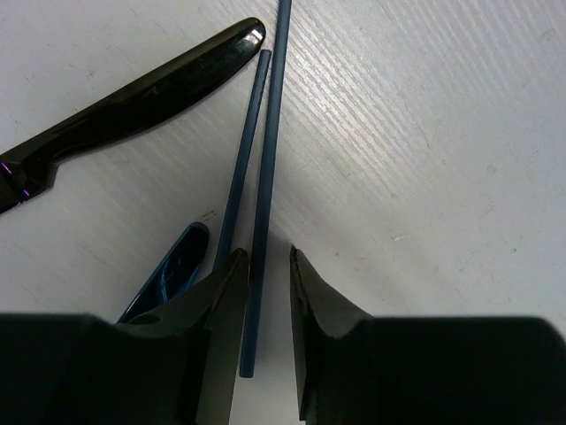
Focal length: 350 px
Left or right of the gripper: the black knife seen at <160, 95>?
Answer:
Left.
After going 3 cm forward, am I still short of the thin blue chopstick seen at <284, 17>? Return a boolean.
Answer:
True
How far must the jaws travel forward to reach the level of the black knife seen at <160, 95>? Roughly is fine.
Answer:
About 3 cm.
